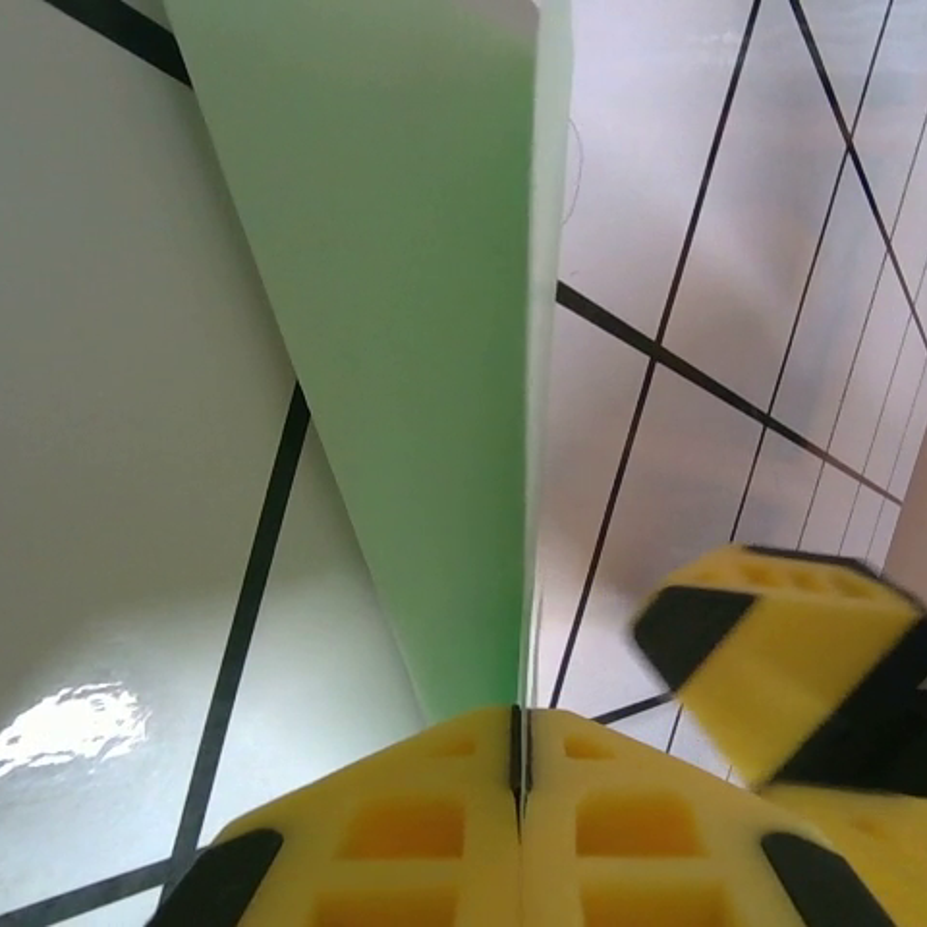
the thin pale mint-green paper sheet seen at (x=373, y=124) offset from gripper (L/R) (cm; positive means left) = 1.8
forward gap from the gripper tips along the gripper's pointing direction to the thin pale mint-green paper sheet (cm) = 3.2
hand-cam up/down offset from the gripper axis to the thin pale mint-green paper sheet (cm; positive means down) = -6.9
